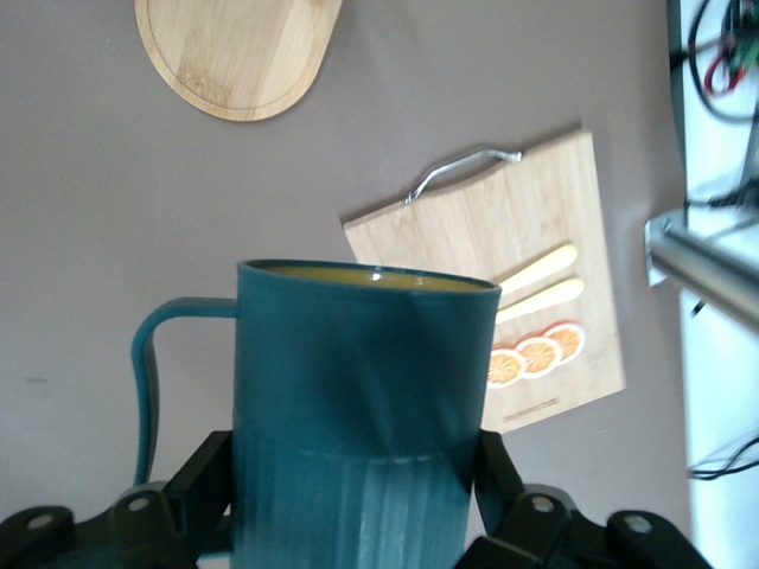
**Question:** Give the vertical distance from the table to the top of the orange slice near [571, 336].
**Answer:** 22 millimeters

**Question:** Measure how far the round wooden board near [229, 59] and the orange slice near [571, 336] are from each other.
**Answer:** 429 millimeters

